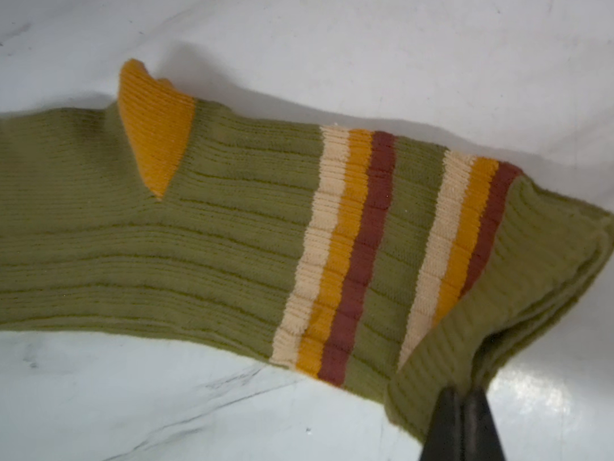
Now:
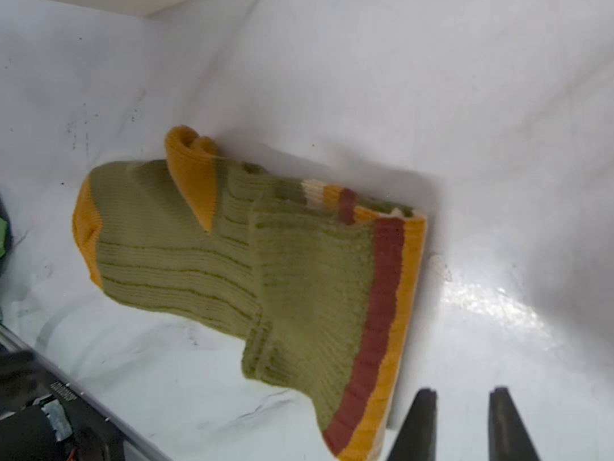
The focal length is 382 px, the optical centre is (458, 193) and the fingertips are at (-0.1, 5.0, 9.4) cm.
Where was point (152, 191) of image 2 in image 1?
[53, 150]
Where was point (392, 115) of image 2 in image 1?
[407, 124]
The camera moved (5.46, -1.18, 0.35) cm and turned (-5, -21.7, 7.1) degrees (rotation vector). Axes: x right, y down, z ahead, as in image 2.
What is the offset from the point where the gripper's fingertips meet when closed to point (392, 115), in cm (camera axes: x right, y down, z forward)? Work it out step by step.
In image 1: (407, 124)
Lens distortion: small
With the camera's turn undone = (407, 124) rotated by (5, 21.7, -7.1) degrees = (543, 85)
Parallax in x = 543 - 392 = 151 px
Pixels from centre = 543 - 458 = 85 px
Depth = (focal length · move right - pixels from centre · move ahead) / parallax = (382 · 5.46 - 85 · 0.35) / 151 = (2085.72 - 29.75) / 151 = 2055.97 / 151 = 13.6 cm
Right of the camera ≈ -2.3 cm
Down from the camera ≈ -2.6 cm
Offset = (right, down, depth) - fingertips = (-2.3, -2.6, 13.6) - (-0.1, 5.0, 9.4) = (-2.2, -7.6, 4.2) cm
Between the fingers? no
